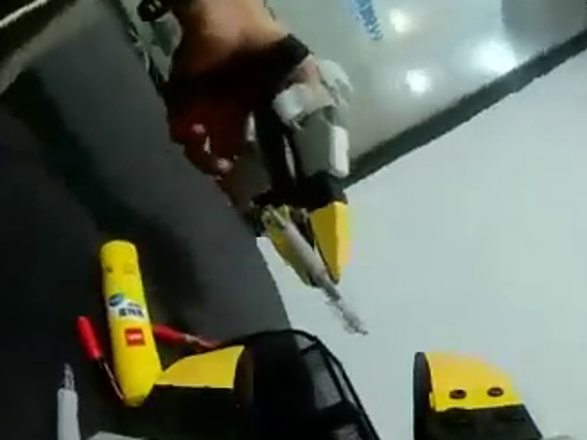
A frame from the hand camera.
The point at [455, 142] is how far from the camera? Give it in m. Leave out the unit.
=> 1.011
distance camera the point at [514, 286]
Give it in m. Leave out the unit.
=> 0.663
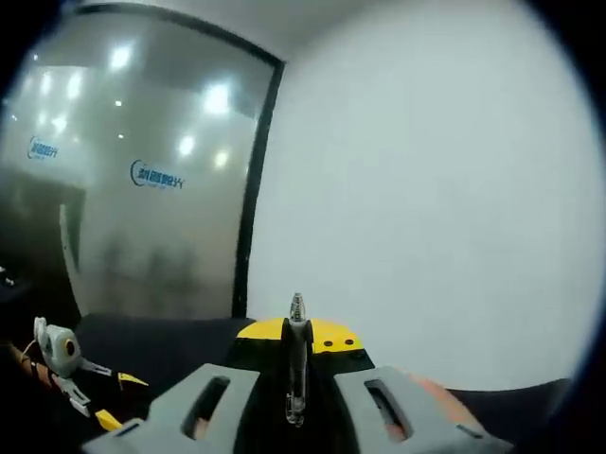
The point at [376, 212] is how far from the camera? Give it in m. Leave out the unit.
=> 0.479
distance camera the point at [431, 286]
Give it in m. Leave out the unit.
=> 0.349
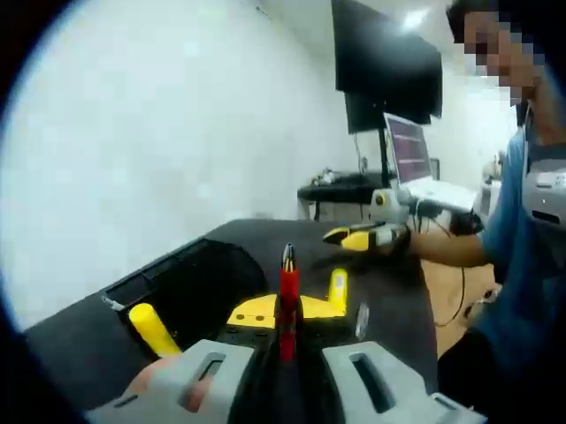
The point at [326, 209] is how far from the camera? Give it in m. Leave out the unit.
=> 1.512
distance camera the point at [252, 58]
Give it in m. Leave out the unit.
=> 0.826
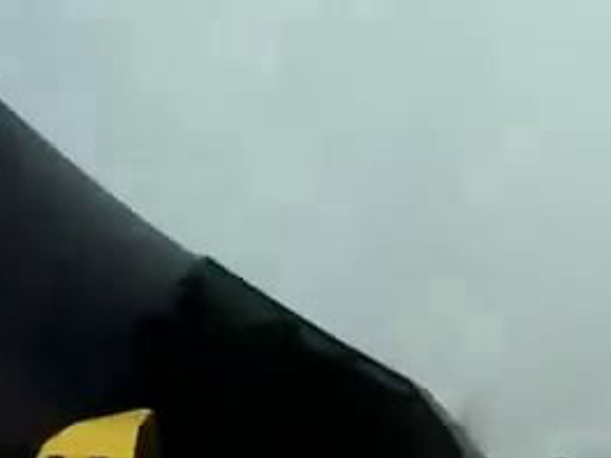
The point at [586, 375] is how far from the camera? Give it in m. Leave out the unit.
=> 1.058
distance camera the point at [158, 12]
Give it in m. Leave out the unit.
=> 0.494
